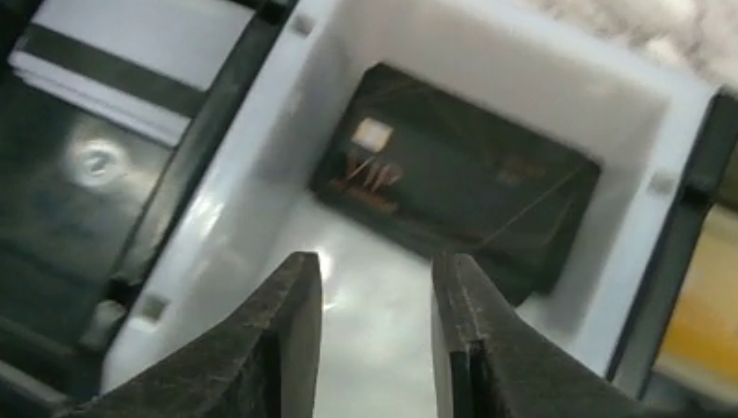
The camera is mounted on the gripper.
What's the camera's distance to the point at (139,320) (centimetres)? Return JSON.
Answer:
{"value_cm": 21.4}
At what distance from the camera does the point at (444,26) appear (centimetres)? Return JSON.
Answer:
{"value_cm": 24.5}
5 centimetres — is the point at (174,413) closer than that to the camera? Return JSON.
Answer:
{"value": false}
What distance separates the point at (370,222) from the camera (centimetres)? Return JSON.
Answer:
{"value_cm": 29.0}
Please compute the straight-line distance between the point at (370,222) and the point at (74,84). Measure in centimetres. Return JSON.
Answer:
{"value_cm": 12.1}
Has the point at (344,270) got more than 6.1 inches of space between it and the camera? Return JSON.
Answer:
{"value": true}
